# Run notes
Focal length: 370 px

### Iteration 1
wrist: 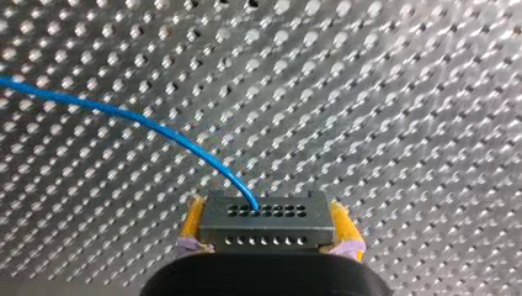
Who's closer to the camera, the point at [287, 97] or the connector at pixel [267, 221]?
The connector at pixel [267, 221]

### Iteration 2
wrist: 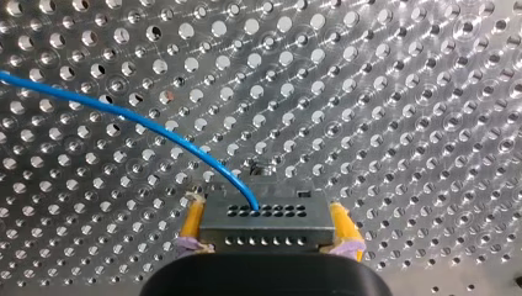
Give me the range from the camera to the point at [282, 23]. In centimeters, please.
22.6 centimeters
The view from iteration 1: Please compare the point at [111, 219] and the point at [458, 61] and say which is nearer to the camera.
The point at [458, 61]

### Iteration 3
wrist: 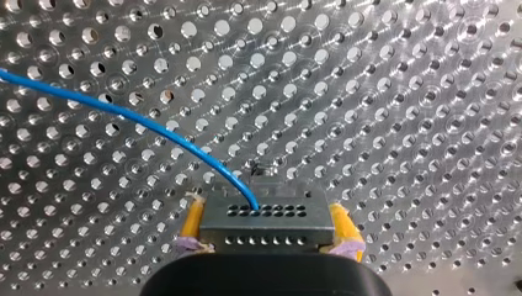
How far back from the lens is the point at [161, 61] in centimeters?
23.2 centimeters
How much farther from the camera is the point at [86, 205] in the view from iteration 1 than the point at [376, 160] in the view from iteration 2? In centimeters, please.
7.3 centimeters
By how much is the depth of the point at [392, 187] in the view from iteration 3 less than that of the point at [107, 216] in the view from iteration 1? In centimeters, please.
7.0 centimeters
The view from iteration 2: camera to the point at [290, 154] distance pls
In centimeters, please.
26.2 centimeters
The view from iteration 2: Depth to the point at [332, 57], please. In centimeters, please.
23.4 centimeters
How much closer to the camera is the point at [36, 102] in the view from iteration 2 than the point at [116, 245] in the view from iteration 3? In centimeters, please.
4.3 centimeters
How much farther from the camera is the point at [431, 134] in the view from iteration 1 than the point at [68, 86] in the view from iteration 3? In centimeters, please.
3.8 centimeters
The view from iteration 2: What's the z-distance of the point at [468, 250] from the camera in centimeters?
29.9 centimeters
